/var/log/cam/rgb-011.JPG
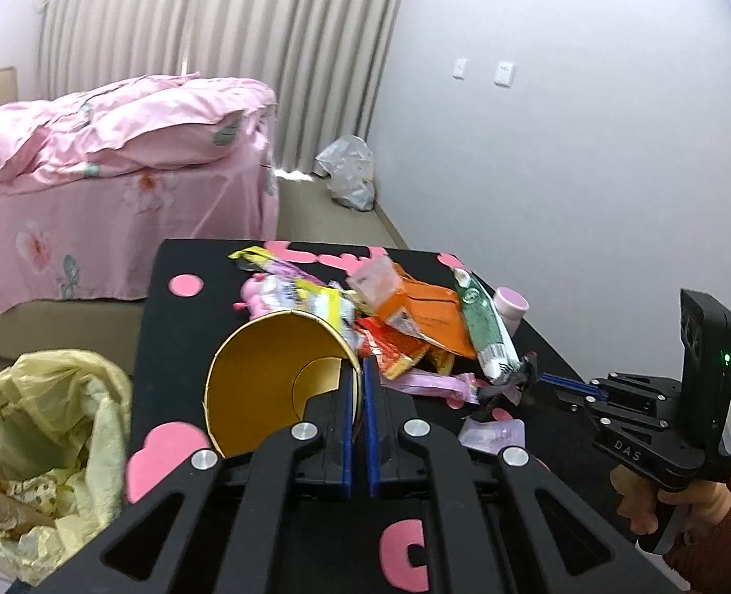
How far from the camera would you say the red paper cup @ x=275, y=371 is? About 0.150 m
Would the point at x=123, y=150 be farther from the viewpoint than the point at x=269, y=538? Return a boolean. True
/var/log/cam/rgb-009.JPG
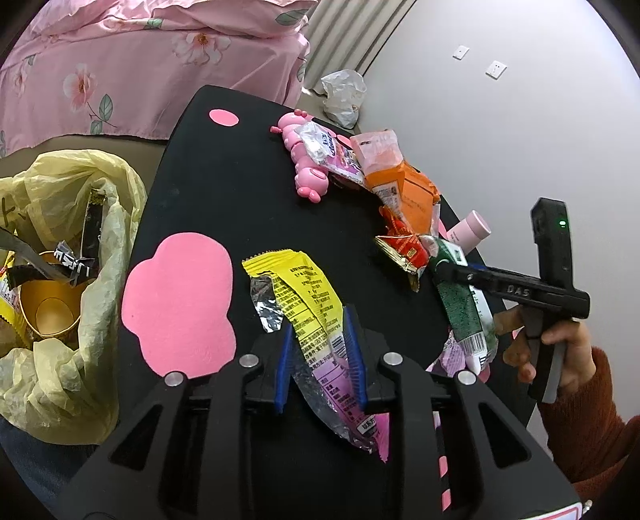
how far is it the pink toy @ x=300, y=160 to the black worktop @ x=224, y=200 About 0.090 m
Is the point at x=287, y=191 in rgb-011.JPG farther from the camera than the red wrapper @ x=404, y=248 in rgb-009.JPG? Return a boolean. True
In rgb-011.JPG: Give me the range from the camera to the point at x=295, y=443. About 0.074 m
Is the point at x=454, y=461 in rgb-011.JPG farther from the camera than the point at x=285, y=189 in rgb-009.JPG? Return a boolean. False
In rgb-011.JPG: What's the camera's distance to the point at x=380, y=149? About 1.888 m
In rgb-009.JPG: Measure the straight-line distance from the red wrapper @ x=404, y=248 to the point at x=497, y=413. About 0.176 m
